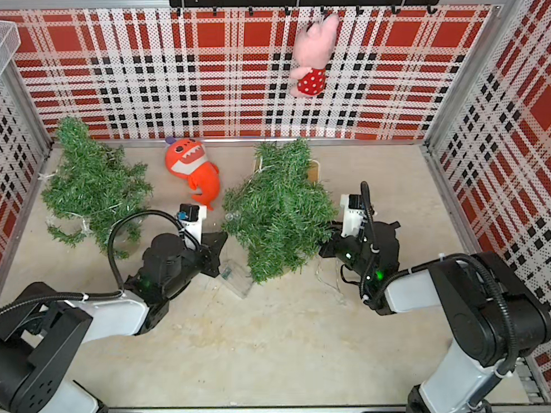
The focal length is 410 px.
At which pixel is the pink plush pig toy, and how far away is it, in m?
(312, 55), 0.953 m
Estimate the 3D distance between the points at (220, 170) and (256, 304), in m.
0.396
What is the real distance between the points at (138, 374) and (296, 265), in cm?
38.8
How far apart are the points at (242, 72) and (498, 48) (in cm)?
62.4
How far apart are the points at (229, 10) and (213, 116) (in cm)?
35.1
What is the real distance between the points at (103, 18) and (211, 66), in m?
0.291
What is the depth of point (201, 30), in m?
1.001
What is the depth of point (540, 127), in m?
0.858
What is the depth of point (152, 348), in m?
0.858
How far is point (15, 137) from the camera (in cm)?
112.5
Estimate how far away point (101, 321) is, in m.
0.549
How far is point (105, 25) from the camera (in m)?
0.985
